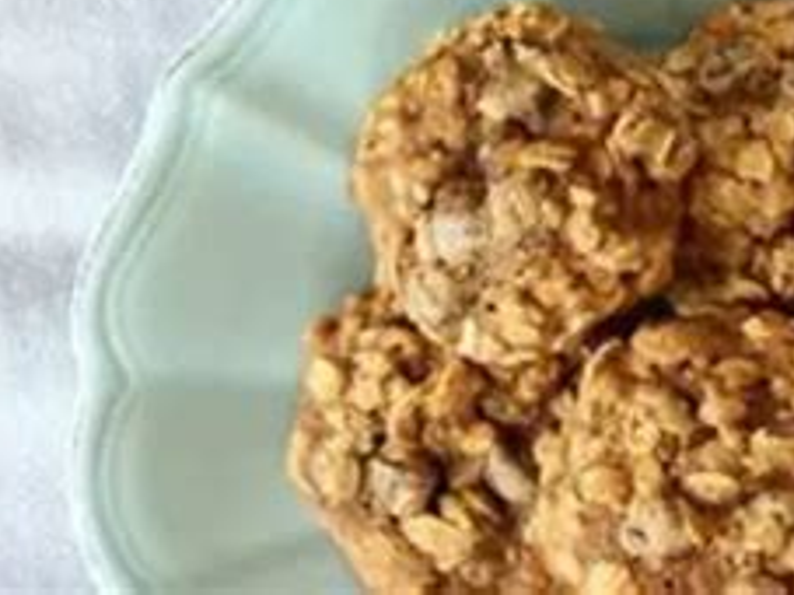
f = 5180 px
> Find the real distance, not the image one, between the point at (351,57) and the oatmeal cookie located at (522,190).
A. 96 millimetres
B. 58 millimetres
B
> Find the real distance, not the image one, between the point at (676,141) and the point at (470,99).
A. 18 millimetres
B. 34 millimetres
B
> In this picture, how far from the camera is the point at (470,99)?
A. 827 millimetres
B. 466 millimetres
A
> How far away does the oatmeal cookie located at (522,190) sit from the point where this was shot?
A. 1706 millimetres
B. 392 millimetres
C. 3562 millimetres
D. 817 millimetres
D
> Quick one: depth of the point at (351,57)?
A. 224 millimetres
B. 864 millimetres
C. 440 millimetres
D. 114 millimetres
B
